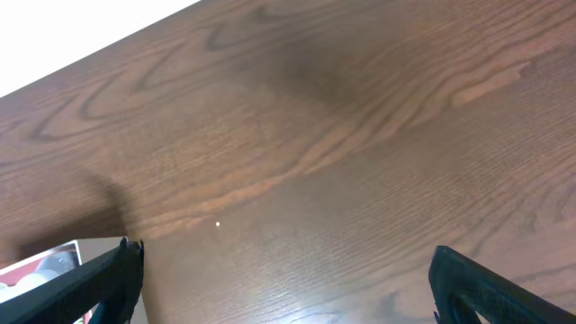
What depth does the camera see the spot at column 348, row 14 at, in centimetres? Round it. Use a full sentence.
Along the camera's viewing axis, the spot at column 348, row 14 is 45 centimeters out.

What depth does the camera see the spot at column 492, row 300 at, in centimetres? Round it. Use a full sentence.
Along the camera's viewing axis, the spot at column 492, row 300 is 7 centimeters out.

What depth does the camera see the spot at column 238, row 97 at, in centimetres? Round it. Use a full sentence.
Along the camera's viewing axis, the spot at column 238, row 97 is 45 centimeters out.

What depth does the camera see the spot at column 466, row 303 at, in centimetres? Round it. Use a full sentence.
Along the camera's viewing axis, the spot at column 466, row 303 is 8 centimeters out.

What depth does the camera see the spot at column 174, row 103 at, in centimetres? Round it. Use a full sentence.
Along the camera's viewing axis, the spot at column 174, row 103 is 46 centimeters out.

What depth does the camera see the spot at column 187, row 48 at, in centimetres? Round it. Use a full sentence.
Along the camera's viewing axis, the spot at column 187, row 48 is 48 centimeters out.

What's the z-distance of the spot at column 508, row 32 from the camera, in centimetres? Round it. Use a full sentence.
From where the picture was taken, the spot at column 508, row 32 is about 41 centimeters away.

